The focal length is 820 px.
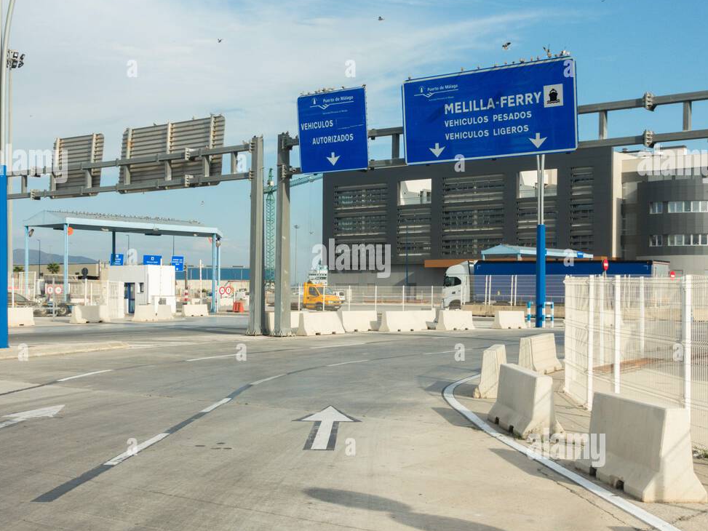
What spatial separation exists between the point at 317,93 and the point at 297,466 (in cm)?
2146

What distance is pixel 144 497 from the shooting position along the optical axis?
7.16 metres

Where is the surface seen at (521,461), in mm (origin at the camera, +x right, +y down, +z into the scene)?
(1856, 2174, 9080)

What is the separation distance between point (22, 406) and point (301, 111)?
18.6 metres

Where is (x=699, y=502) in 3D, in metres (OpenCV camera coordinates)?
(3.09, 2.12, 7.32)

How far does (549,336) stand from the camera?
19.0 m

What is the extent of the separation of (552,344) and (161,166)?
19.0 meters

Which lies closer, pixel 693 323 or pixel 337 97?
pixel 693 323

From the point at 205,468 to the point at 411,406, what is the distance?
5679 mm

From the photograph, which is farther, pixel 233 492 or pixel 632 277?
pixel 632 277

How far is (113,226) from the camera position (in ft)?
222

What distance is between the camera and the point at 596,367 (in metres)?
14.1

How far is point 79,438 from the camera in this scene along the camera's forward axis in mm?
10058

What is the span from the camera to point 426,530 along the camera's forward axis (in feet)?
20.4

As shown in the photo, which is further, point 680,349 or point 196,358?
point 196,358

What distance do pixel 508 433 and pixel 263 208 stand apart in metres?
21.3

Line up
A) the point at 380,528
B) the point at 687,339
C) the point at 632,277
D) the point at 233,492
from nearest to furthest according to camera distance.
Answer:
the point at 380,528 → the point at 233,492 → the point at 687,339 → the point at 632,277

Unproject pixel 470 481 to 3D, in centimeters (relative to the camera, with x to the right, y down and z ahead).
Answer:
(115, 212, 806)

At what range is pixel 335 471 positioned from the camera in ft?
27.6

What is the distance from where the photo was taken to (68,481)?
304 inches

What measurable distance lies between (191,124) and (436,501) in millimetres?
26799

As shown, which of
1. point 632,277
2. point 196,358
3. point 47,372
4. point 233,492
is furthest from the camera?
point 196,358

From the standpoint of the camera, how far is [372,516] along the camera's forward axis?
21.7ft
